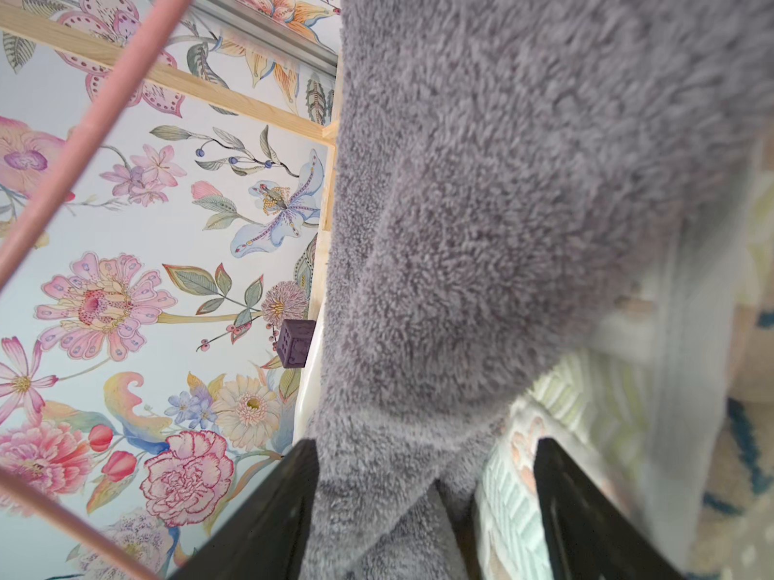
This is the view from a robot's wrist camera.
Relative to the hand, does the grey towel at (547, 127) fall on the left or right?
I'd say right.

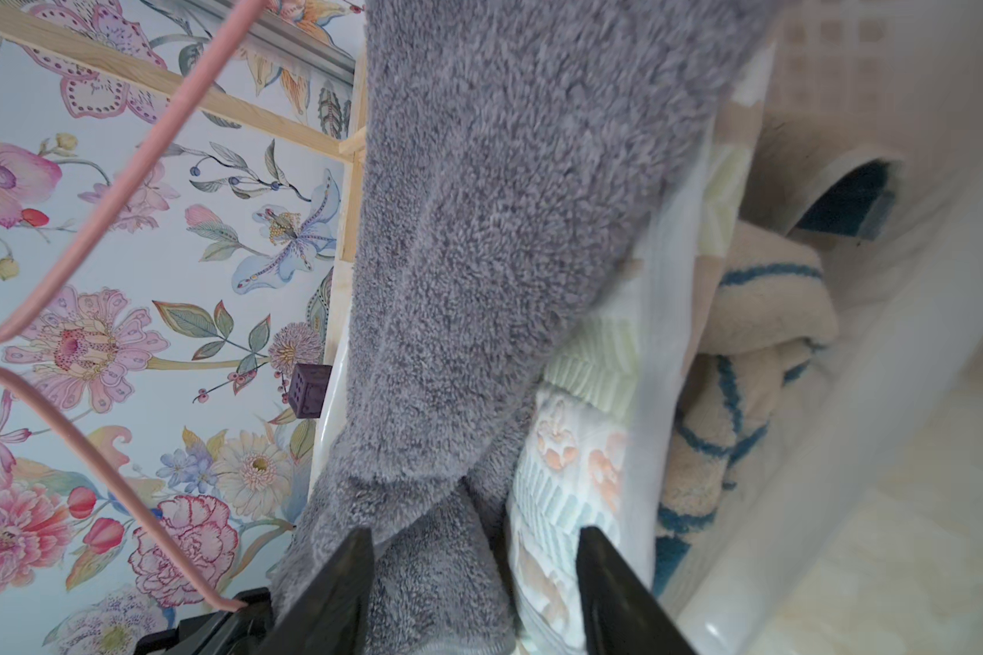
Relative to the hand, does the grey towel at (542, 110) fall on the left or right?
I'd say right.

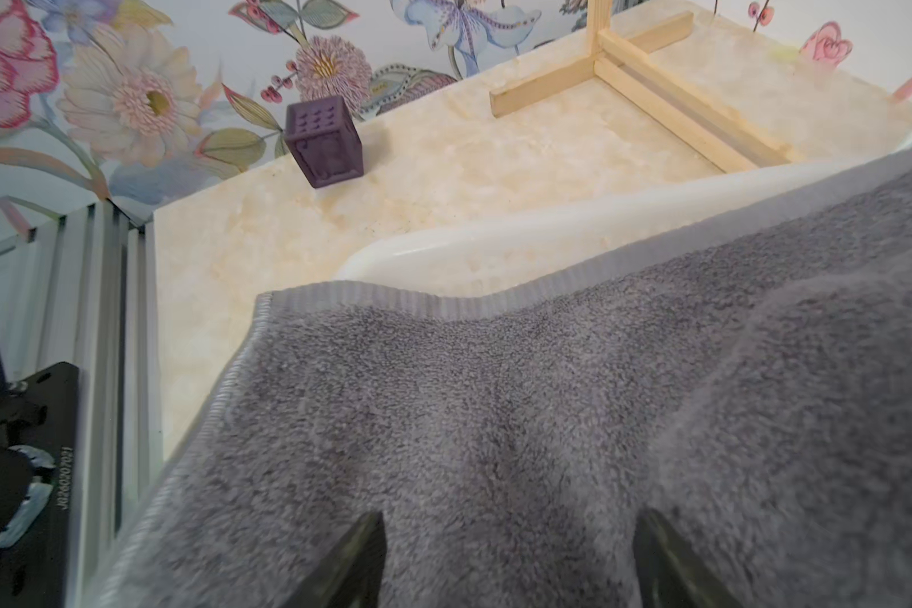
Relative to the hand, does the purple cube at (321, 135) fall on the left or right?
I'd say left.

